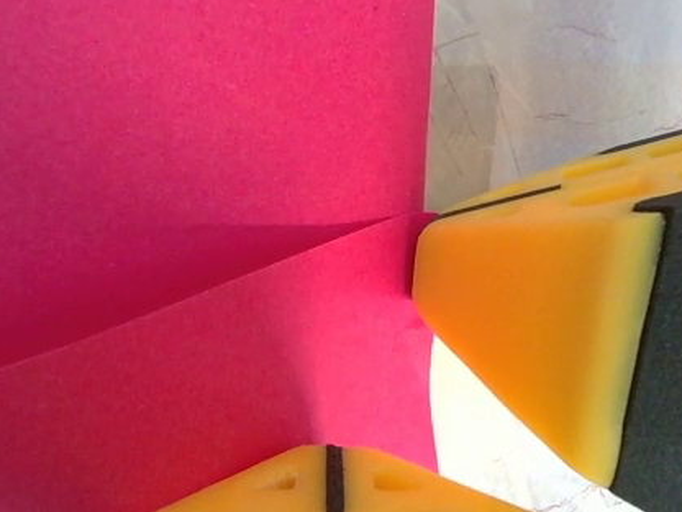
What is the depth value of the surface at (x=256, y=315)?
Answer: Roughly 9 centimetres.
What is the depth value of the surface at (x=241, y=314)?
Answer: Roughly 8 centimetres.
What is the depth value of the paper at (x=127, y=56)?
Answer: Roughly 7 centimetres.
What is the depth value of the surface at (x=646, y=199)?
Answer: Roughly 7 centimetres.
What is the depth value of the surface at (x=358, y=430)?
Answer: Roughly 10 centimetres.
What is the depth value of the surface at (x=107, y=219)?
Answer: Roughly 7 centimetres.
